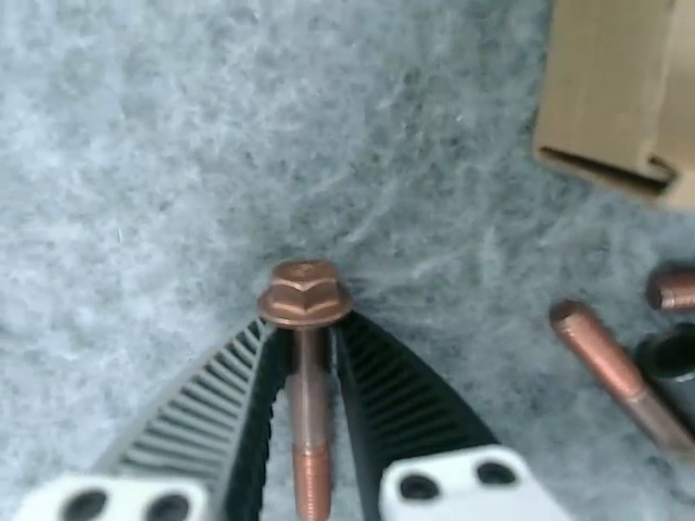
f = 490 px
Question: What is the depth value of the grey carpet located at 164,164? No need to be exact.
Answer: 11 cm

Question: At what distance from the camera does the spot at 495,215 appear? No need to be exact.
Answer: 11 cm

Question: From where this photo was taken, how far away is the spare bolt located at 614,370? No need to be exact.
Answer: 12 cm

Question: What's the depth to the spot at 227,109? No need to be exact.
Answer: 10 cm

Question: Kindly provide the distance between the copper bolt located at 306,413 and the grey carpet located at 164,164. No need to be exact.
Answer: 6 cm

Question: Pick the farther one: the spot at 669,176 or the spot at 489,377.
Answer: the spot at 489,377

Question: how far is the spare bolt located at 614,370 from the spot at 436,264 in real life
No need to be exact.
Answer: 5 cm

